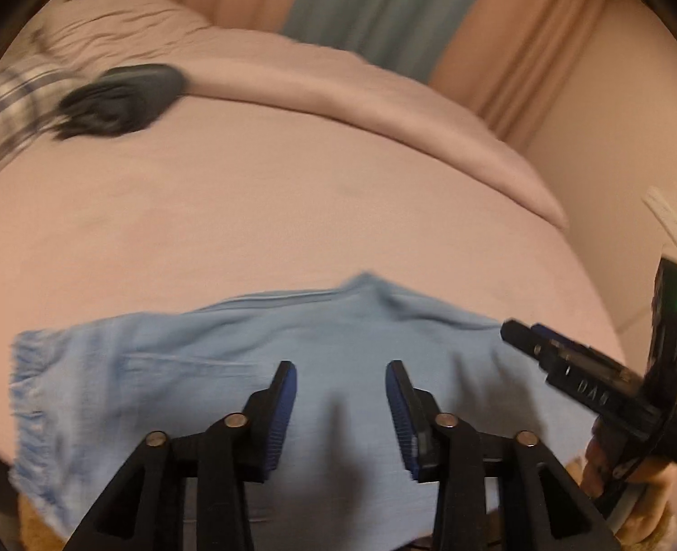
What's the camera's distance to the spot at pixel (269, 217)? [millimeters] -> Estimated at 286 millimeters.
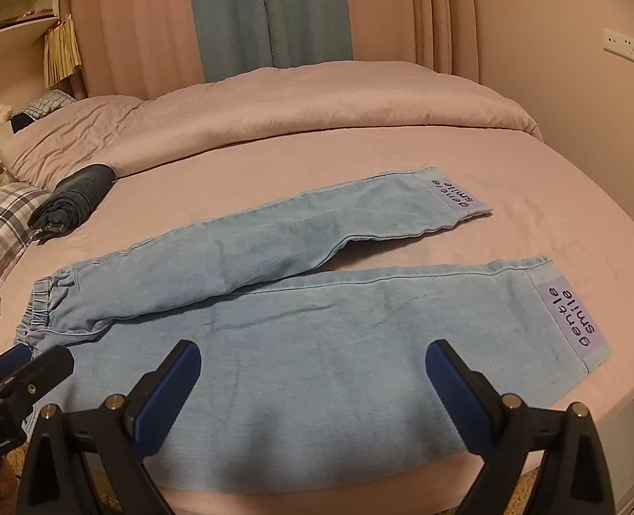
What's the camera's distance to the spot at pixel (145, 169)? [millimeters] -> Estimated at 624 millimeters.
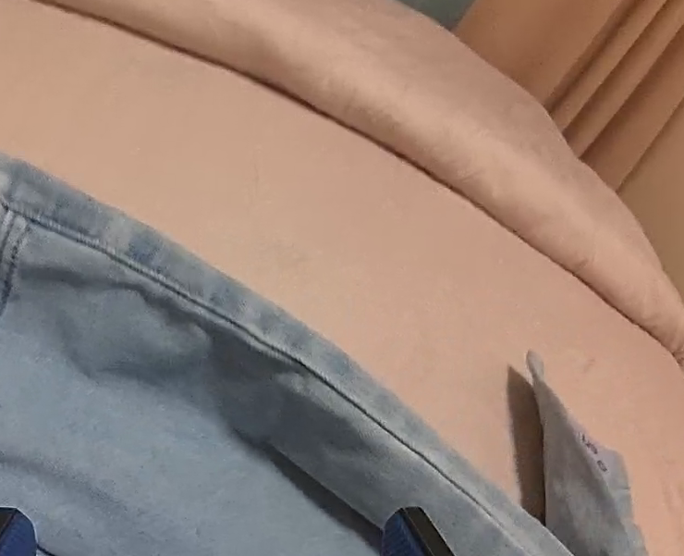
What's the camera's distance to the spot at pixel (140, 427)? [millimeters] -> Estimated at 179 millimeters.
